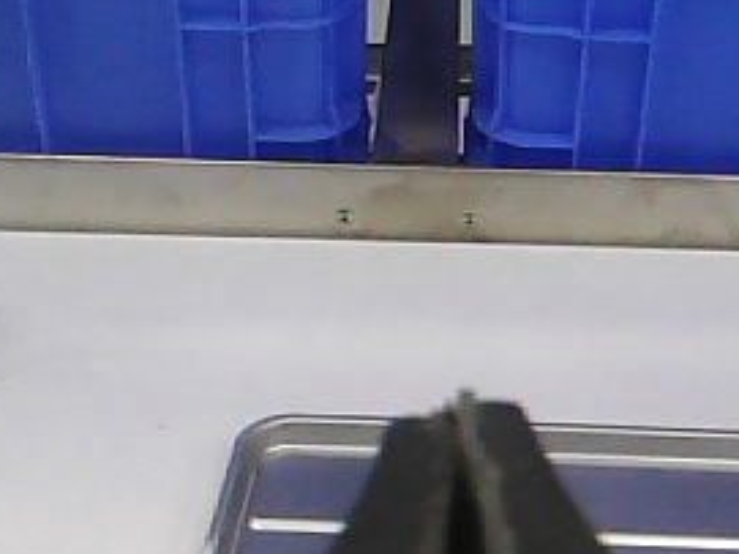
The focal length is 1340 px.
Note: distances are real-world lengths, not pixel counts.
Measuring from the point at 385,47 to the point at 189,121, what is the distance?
0.139 m

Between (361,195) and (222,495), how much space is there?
0.197 m

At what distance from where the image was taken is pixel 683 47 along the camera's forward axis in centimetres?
55.6

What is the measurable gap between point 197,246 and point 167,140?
5.0 cm

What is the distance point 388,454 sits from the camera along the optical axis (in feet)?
0.341

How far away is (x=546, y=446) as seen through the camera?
459 millimetres

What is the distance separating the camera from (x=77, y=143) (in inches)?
23.92

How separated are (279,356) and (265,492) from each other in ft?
0.285

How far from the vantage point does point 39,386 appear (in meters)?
0.503

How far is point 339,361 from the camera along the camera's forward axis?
0.518 meters

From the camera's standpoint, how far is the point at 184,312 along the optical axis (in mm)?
550

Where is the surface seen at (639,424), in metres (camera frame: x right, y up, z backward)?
(0.096, -0.052, -0.480)

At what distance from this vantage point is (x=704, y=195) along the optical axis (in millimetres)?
584

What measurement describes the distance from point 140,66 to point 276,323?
0.132m

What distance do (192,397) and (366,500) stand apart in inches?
15.88

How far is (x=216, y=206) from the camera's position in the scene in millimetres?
606

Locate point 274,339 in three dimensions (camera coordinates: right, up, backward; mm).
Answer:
(-37, -24, -532)

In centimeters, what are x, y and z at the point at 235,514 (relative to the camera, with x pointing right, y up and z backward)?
(-4.1, -7.3, -43.1)
